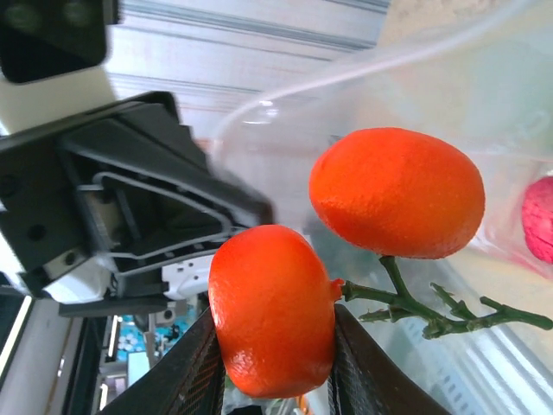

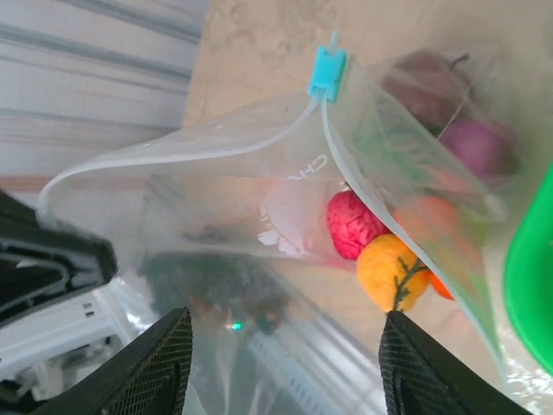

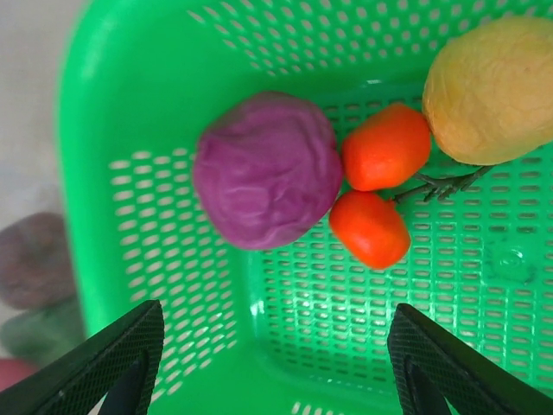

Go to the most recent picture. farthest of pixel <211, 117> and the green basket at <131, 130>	Pixel <211, 117>
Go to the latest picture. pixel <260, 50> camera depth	15.7 cm
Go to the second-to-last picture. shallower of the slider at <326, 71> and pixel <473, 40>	The slider at <326, 71>
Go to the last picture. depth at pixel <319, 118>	14.8 cm
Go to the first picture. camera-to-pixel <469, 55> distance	39.3 cm
